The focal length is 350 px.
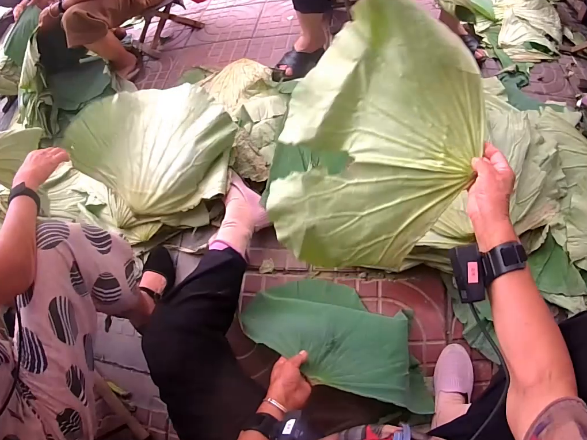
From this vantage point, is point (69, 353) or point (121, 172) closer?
point (69, 353)

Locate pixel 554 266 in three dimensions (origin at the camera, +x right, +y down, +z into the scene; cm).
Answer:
(57.6, 11.0, 62.4)

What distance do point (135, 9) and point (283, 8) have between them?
625 millimetres

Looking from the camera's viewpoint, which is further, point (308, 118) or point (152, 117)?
point (152, 117)

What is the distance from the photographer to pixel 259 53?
1.190 m

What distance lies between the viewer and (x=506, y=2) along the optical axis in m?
1.117

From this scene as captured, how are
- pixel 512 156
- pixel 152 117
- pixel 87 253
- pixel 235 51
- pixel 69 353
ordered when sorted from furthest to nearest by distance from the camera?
pixel 235 51, pixel 152 117, pixel 512 156, pixel 87 253, pixel 69 353

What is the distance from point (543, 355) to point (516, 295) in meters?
0.079

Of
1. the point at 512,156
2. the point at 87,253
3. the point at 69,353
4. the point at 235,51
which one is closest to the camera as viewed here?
the point at 69,353

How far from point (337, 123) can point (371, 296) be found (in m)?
0.396

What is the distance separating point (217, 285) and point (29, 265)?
13.42 inches

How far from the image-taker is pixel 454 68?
42.5 centimetres

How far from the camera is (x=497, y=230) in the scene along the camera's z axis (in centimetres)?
37.6

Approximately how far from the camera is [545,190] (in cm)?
64.8

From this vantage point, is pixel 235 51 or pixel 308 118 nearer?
pixel 308 118

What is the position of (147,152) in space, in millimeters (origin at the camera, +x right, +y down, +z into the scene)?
(-390, -173, 867)

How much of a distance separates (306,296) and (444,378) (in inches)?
13.54

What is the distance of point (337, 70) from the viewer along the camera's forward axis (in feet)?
1.719

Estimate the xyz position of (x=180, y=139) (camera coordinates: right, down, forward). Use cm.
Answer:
(-28.4, -19.9, 83.5)

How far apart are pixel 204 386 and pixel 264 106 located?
728mm

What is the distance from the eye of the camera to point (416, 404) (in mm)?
547

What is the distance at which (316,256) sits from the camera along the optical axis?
0.559 metres

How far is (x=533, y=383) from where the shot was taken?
0.923ft
